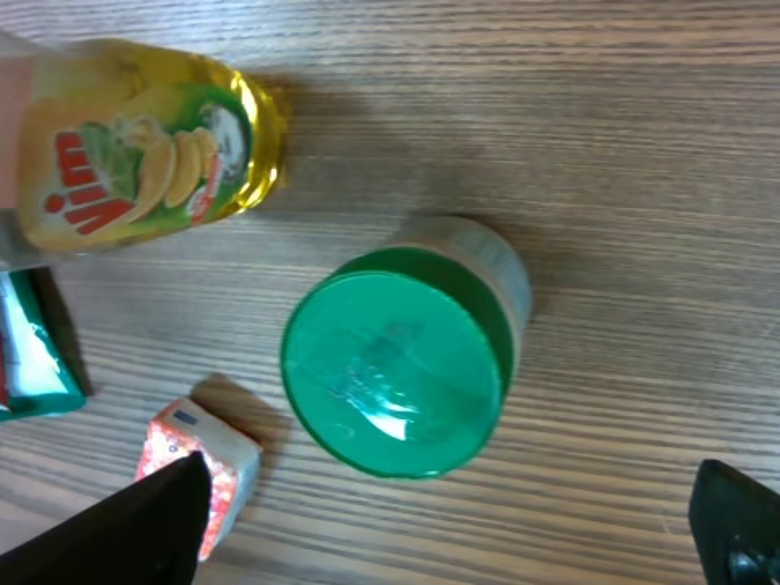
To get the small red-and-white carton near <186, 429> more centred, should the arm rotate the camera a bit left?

yes

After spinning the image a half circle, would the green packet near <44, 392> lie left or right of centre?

right

